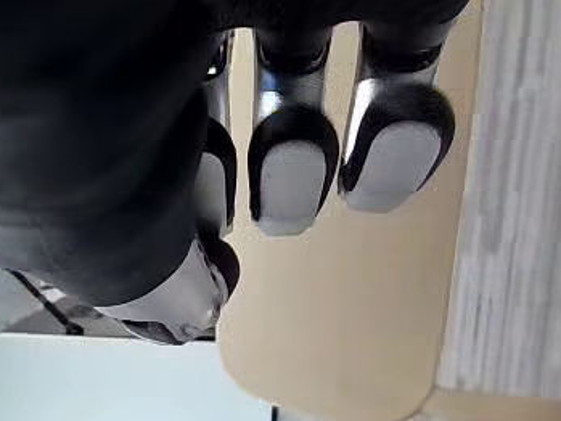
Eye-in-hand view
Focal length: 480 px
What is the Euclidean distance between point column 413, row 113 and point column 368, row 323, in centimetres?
32.4 cm.
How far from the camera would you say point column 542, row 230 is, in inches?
42.8 in.
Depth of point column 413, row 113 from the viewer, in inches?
4.3 in.
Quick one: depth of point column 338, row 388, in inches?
15.5 in.
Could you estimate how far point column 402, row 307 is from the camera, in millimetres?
412 mm.
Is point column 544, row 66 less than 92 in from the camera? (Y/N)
Y.
